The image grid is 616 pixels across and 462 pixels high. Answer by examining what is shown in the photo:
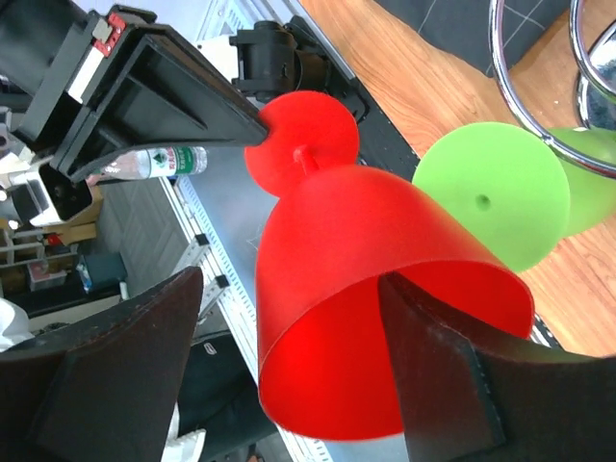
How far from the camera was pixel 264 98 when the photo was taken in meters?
0.45

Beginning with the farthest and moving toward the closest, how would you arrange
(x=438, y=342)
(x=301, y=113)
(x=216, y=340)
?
1. (x=216, y=340)
2. (x=301, y=113)
3. (x=438, y=342)

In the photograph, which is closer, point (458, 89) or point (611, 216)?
point (611, 216)

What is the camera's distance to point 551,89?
35.1 centimetres

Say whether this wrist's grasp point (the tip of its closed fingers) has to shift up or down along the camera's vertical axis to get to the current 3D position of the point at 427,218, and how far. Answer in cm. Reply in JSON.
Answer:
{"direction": "up", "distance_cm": 2.3}

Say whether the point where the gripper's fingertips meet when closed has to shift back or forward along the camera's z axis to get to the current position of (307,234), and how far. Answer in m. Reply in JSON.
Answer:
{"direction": "back", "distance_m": 0.031}

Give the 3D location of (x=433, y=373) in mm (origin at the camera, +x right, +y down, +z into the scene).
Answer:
(30, 34, 88)

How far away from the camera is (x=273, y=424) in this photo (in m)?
1.15

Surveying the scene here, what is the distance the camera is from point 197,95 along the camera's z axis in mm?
210

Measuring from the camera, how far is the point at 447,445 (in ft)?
0.27

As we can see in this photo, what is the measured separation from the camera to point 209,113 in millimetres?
215

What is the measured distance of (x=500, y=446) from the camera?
0.211 feet

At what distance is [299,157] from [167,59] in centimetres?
9.0

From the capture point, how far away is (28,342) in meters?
0.08

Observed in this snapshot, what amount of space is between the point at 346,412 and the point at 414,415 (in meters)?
0.04

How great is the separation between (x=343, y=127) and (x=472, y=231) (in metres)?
0.10

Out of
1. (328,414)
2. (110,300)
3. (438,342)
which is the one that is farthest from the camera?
(110,300)

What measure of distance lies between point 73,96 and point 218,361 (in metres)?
1.03

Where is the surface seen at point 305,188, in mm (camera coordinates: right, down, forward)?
(0, -16, 145)

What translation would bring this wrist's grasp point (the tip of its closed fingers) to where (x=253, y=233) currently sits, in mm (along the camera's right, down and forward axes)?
(-92, -10, 568)

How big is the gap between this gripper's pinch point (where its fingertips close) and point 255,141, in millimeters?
107

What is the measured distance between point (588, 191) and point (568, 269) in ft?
0.53

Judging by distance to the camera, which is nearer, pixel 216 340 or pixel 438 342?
pixel 438 342

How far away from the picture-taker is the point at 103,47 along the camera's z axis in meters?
0.18

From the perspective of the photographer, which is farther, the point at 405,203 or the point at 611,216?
the point at 611,216

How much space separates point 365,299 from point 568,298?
1.028 feet

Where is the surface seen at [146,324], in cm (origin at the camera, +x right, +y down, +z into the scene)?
(-4.2, 2.5, 9.8)
